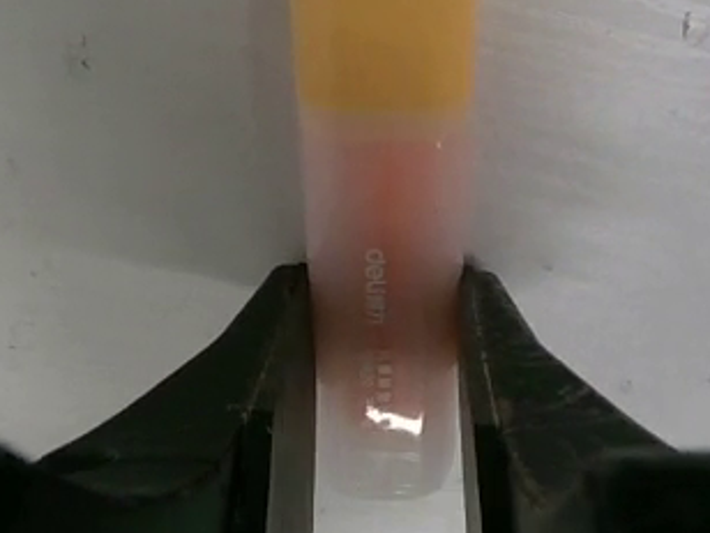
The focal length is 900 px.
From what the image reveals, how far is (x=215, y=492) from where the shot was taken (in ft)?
0.24

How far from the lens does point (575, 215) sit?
5.49 inches

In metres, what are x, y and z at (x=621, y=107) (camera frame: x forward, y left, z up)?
(0.128, -0.039, 0.023)

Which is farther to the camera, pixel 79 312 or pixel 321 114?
pixel 79 312

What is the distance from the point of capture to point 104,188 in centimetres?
14.5

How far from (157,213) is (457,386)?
2.20 inches

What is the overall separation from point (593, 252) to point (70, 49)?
0.09m

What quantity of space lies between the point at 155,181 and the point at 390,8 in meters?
0.05

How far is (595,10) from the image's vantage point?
0.12 meters

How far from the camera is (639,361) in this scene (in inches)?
6.07

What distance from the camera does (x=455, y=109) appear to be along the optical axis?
0.386ft

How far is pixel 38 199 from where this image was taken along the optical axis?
5.80 inches

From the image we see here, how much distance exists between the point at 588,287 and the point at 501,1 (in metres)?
0.05

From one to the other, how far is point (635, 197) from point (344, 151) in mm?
48

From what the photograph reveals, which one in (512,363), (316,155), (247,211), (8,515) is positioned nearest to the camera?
(8,515)

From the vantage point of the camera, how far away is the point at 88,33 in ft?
0.43

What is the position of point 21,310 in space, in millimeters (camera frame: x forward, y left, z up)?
(160, 56, -7)

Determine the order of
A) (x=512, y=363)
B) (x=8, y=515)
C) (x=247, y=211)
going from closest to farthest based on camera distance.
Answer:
(x=8, y=515) < (x=512, y=363) < (x=247, y=211)

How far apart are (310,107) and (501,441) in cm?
5.7

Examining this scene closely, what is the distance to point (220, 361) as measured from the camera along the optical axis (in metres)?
0.10

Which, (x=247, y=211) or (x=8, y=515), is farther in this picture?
(x=247, y=211)

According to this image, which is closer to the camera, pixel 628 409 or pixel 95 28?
pixel 95 28

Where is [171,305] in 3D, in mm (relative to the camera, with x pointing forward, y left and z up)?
(157, 31, -6)
